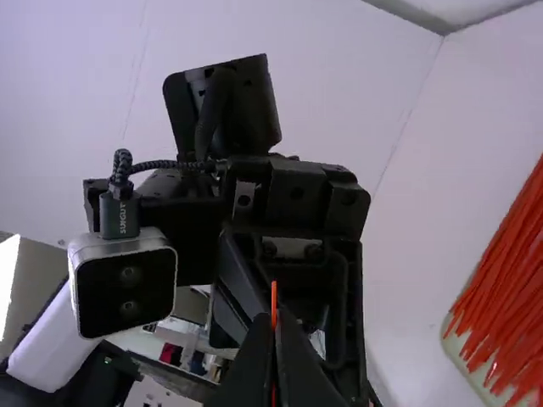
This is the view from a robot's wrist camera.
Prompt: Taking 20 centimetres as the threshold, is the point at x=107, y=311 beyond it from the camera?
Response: No.

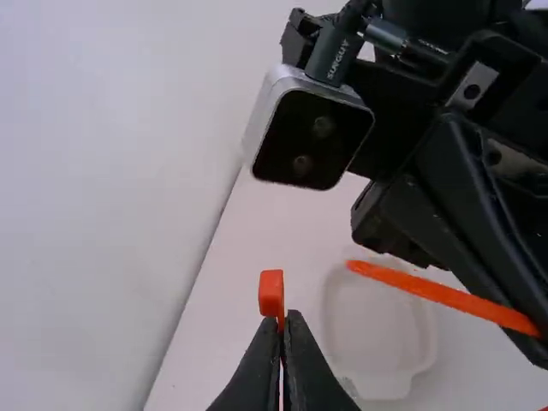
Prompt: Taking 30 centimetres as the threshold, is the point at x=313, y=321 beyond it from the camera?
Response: Yes.

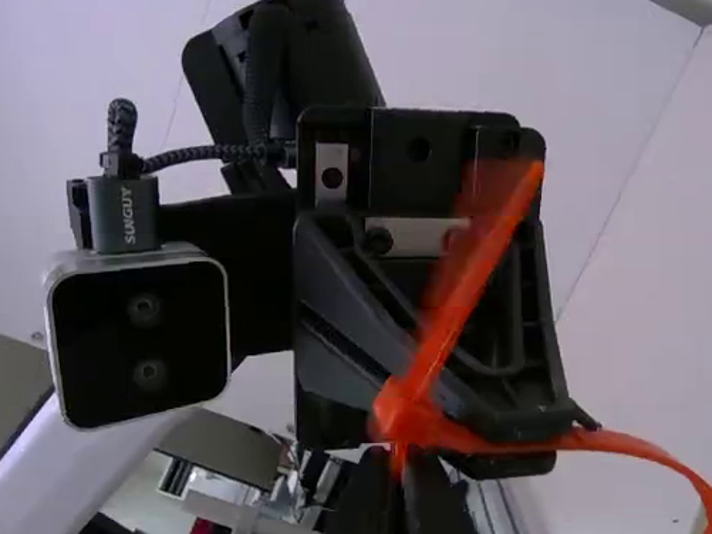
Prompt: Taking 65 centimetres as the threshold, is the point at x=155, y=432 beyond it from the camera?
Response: No.

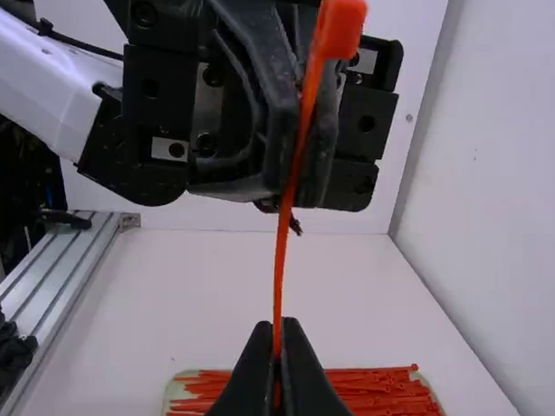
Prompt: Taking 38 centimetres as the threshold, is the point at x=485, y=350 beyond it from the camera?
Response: Yes.

